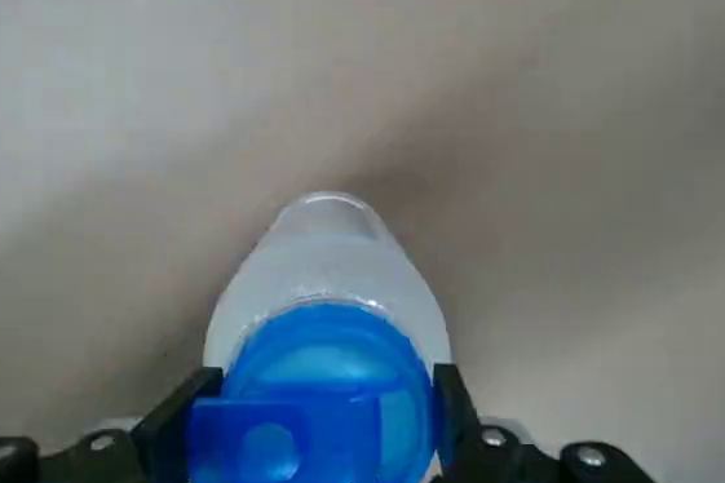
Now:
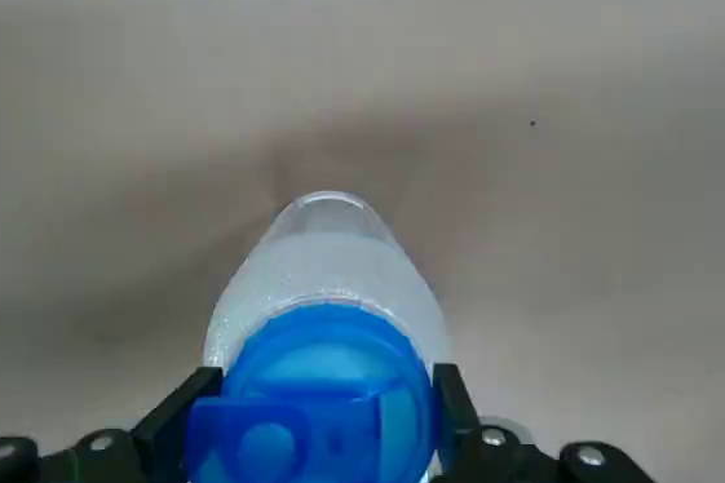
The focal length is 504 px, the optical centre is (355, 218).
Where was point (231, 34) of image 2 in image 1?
[232, 222]
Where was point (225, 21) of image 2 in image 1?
[224, 214]
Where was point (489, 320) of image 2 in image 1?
[509, 368]
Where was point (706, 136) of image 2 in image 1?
[620, 173]
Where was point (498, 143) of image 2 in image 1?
[466, 232]
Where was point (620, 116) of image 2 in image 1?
[551, 181]
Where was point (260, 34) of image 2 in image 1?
[254, 215]
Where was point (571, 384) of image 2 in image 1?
[595, 394]
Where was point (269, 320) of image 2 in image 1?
moved
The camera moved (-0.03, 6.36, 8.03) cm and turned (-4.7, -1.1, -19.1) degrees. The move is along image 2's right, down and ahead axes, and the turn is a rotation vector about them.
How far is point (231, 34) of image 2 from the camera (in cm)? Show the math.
Same point in image 1: (232, 222)
Lens distortion: small
Corrected for the turn = (232, 222) rotated by (4.7, 1.1, 19.1) degrees = (254, 142)
Disparity in y = 142 - 34 = 108 px
Pixels from centre = 142 - 218 = -76 px
Depth = (focal length · move down - pixels from centre · move ahead) / disparity = (504 · 6.36 - (-76) · 8.03) / 108 = (3205.44 - (-610.28)) / 108 = 3815.72 / 108 = 35.3 cm
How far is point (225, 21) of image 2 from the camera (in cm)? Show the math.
Same point in image 1: (224, 214)
Lens distortion: small
Corrected for the turn = (224, 214) rotated by (4.7, 1.1, 19.1) degrees = (249, 132)
Disparity in y = 132 - 21 = 111 px
Pixels from centre = 132 - 218 = -86 px
Depth = (focal length · move down - pixels from centre · move ahead) / disparity = (504 · 6.36 - (-86) · 8.03) / 111 = (3205.44 - (-690.58)) / 111 = 3896.02 / 111 = 35.1 cm
